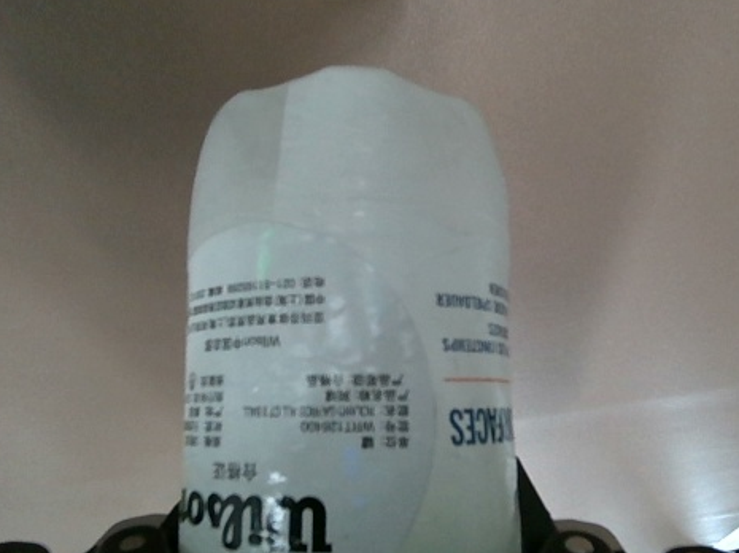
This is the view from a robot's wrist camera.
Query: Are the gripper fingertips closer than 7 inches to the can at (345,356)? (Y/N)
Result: Y.
